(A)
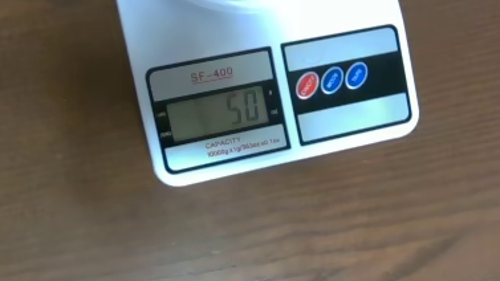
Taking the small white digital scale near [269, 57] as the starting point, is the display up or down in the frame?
down
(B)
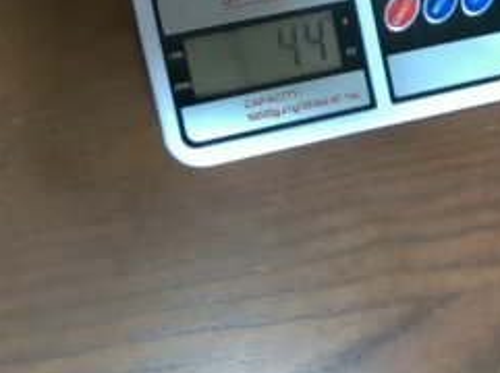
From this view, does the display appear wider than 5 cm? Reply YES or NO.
NO
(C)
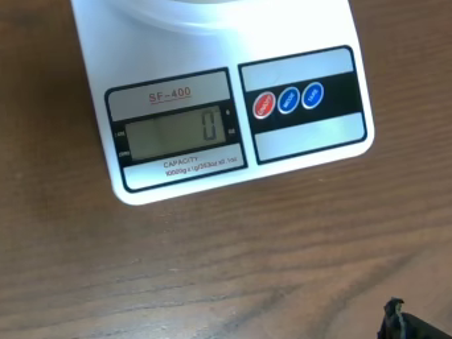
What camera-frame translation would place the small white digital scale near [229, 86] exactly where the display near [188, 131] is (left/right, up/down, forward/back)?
left 2.2 cm / down 2.5 cm / back 0.3 cm
